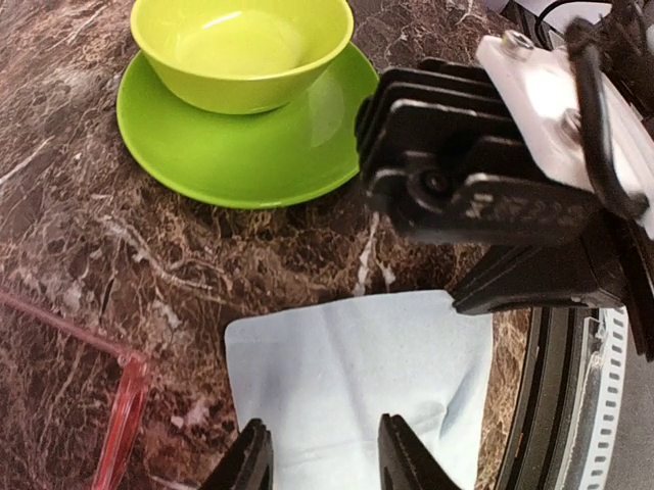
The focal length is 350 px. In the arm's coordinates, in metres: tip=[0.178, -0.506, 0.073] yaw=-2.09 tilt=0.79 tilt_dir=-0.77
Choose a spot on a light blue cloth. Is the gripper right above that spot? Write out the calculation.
Light blue cloth: pixel (317, 372)
Going straight down, the gripper lands at: (294, 409)
Offset right in the image ≈ 0.010 m
Offset up in the image ≈ 0.017 m
Image right, in the arm's axes = (cos(yaw), sin(yaw)) = (cos(-2.09), sin(-2.09)) = (-0.496, -0.868)
Image up, in the arm's axes = (-sin(yaw), cos(yaw)) = (0.868, -0.496)
Move = offset right × image right + offset up × image up = 0.010 × (-0.496, -0.868) + 0.017 × (0.868, -0.496) = (0.010, -0.017) m
Target = tip + move = (0.178, -0.506) + (0.010, -0.017) = (0.188, -0.523) m
Length of the move = √(0.010² + (-0.017)²) = 0.01972 m
Lined up (within 0.02 m)? 0.01972 < 0.02, so yes
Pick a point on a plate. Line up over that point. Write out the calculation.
Plate: pixel (287, 155)
Going straight down, the gripper lands at: (294, 409)
Offset right in the image ≈ -0.006 m
Offset up in the image ≈ 0.124 m
Image right, in the arm's axes = (cos(yaw), sin(yaw)) = (cos(-2.09), sin(-2.09)) = (-0.496, -0.868)
Image up, in the arm's axes = (-sin(yaw), cos(yaw)) = (0.868, -0.496)
Move = offset right × image right + offset up × image up = -0.006 × (-0.496, -0.868) + 0.124 × (0.868, -0.496) = (0.111, -0.056) m
Target = tip + move = (0.178, -0.506) + (0.111, -0.056) = (0.289, -0.562) m
Length of the move = √(0.111² + (-0.056)²) = 0.124 m
Lined up before moving (within 0.02 m)? 0.124 ≥ 0.02, so no
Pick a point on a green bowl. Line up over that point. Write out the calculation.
Green bowl: pixel (232, 56)
Going straight down, the gripper lands at: (294, 409)
Offset right in the image ≈ -0.043 m
Offset up in the image ≈ 0.186 m
Image right, in the arm's axes = (cos(yaw), sin(yaw)) = (cos(-2.09), sin(-2.09)) = (-0.496, -0.868)
Image up, in the arm's axes = (-sin(yaw), cos(yaw)) = (0.868, -0.496)
Move = offset right × image right + offset up × image up = -0.043 × (-0.496, -0.868) + 0.186 × (0.868, -0.496) = (0.183, -0.055) m
Target = tip + move = (0.178, -0.506) + (0.183, -0.055) = (0.361, -0.561) m
Length of the move = √(0.183² + (-0.055)²) = 0.191 m
Lined up before moving (within 0.02 m)? 0.191 ≥ 0.02, so no
